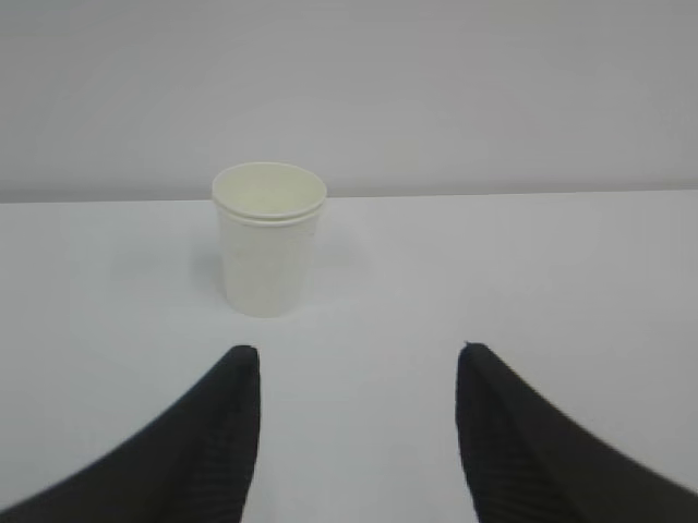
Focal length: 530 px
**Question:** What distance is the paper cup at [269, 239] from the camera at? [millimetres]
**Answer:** ~316 mm.

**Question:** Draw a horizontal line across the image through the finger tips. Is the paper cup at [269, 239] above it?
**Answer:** Yes.

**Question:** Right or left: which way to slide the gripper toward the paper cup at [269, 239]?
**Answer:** Left.

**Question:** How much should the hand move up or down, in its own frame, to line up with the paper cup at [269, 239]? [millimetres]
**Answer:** Down: 38 mm.

